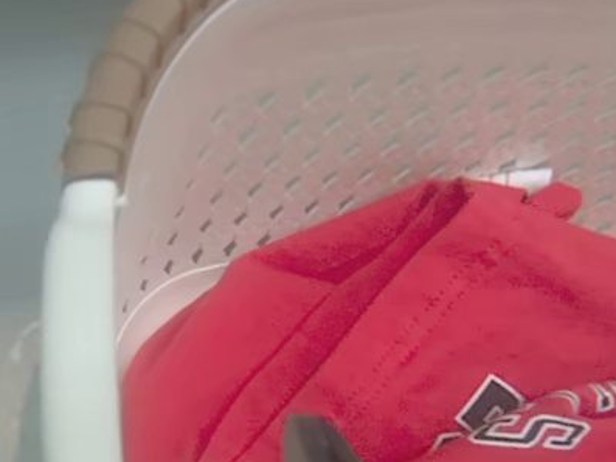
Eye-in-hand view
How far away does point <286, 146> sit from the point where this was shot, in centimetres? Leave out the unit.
21.5

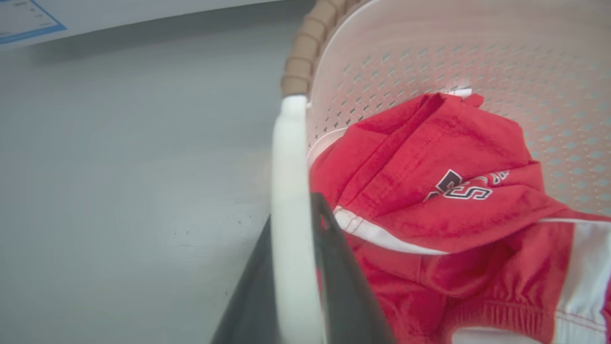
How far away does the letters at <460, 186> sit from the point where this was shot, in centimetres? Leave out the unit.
15.7

